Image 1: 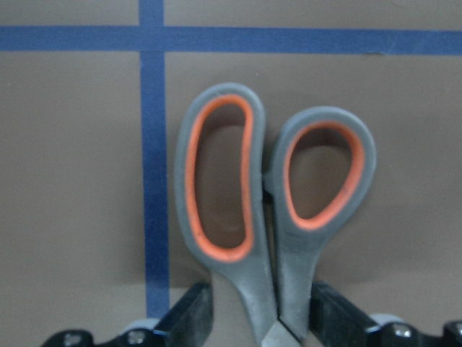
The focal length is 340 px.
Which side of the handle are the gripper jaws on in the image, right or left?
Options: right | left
left

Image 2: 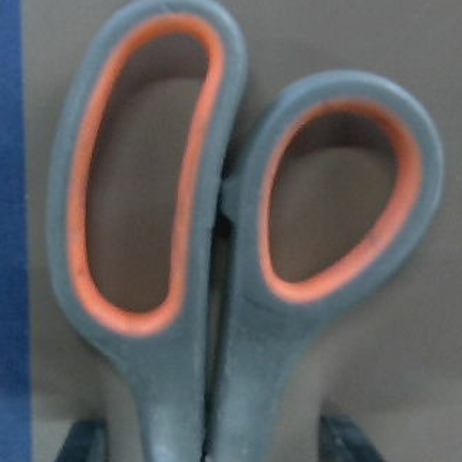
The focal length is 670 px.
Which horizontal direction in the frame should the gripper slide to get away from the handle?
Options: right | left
right

